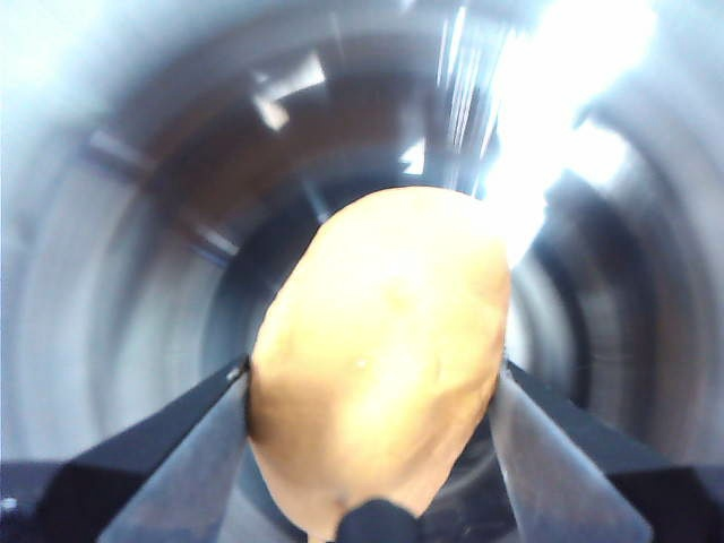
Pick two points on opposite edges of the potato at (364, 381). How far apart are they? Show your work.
Actual size ≈ 8.5 cm
Opposite edges: (287, 515), (471, 198)
Size in the image = √((471 − 287)² + (515 − 198)²) = 367 px
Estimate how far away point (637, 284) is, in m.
0.18
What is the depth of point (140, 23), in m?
0.18
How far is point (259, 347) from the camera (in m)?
0.12
